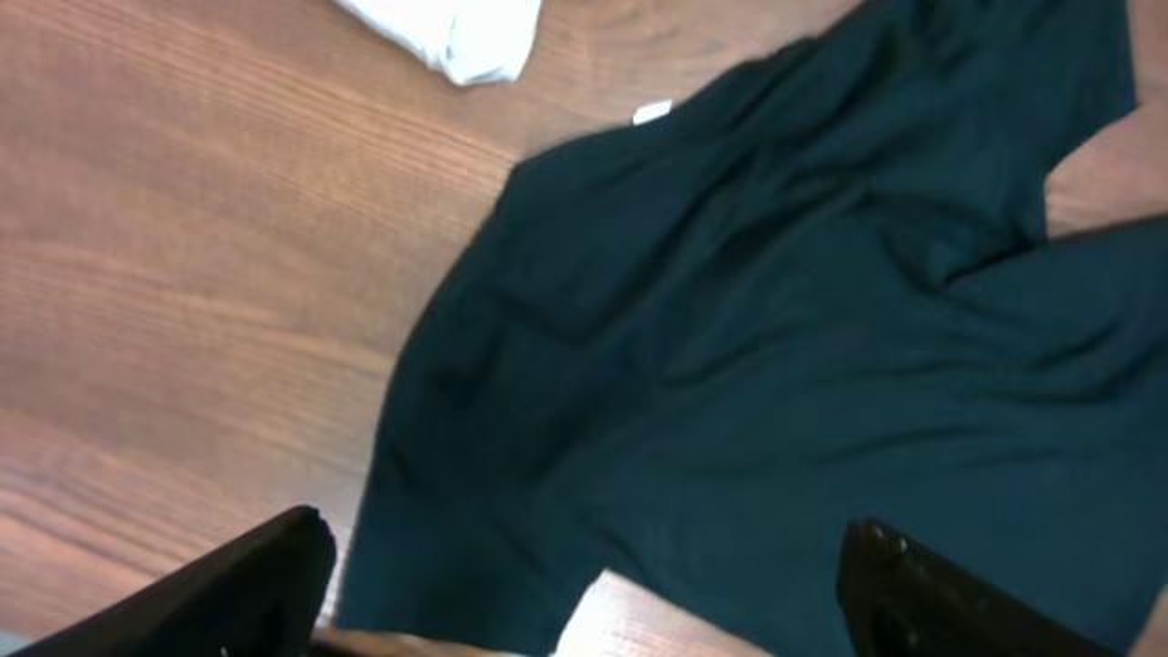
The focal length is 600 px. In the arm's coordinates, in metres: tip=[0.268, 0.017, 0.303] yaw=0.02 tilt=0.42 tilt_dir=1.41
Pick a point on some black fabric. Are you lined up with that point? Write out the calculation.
Black fabric: pixel (763, 338)
Going straight down, the gripper lands at: (547, 360)
Error right in the picture ≈ 0.152 m
Error up in the picture ≈ 0.016 m
Picture right, in the arm's axes = (cos(yaw), sin(yaw)) = (cos(0.02), sin(0.02)) = (1.000, 0.020)
Picture up, in the arm's axes = (-sin(yaw), cos(yaw)) = (-0.020, 1.000)
Move = error right * picture right + error up * picture up = 0.152 * (1.000, 0.020) + 0.016 * (-0.020, 1.000) = (0.152, 0.019) m
Target = tip + move = (0.268, 0.017) + (0.152, 0.019) = (0.420, 0.036) m
Distance to move = sqrt(0.152^2 + 0.019^2) = 0.153 m
Lined up (within 0.02 m)? 0.153 >= 0.02, so no
